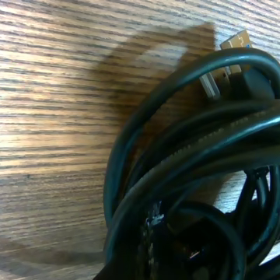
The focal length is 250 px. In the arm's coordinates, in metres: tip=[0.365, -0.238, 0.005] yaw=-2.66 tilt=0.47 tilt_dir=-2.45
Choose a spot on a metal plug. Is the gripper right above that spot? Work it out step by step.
Metal plug: at (236, 40)
Spot straight below the gripper: (128, 203)
Offset right in the image: about 0.045 m
Offset up in the image: about 0.068 m
Image right, in the arm's axes = (cos(yaw), sin(yaw)) = (cos(-2.66), sin(-2.66)) = (-0.886, -0.463)
Image up, in the arm's axes = (-sin(yaw), cos(yaw)) = (0.463, -0.886)
Move = offset right * image right + offset up * image up = 0.045 * (-0.886, -0.463) + 0.068 * (0.463, -0.886) = (-0.008, -0.081) m
Target = tip + move = (0.365, -0.238) + (-0.008, -0.081) = (0.357, -0.319) m
Distance to move = sqrt((-0.008)^2 + (-0.081)^2) = 0.081 m
Lined up (within 0.02 m)? 0.081 >= 0.02, so no
